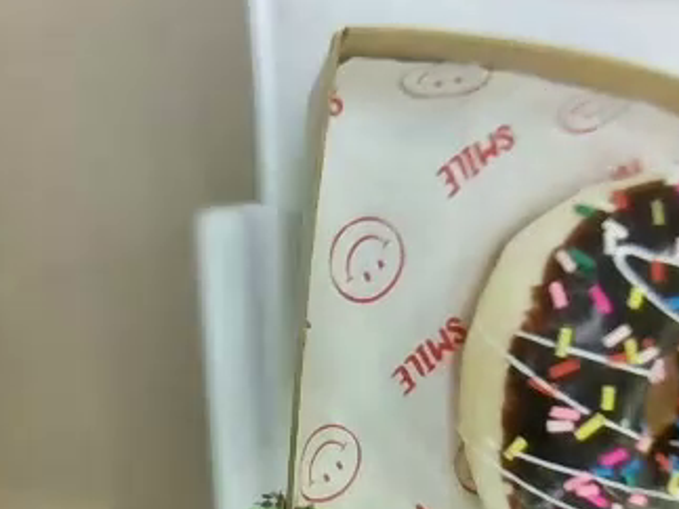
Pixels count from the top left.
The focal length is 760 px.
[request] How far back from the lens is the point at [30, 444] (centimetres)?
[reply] 20.1 cm
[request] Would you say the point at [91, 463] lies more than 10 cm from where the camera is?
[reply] Yes
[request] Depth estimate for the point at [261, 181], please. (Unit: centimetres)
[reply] 18.6 cm
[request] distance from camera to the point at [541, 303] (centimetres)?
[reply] 15.9 cm
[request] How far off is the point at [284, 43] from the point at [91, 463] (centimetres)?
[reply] 12.8 cm
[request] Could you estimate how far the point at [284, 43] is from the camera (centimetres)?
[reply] 18.1 cm
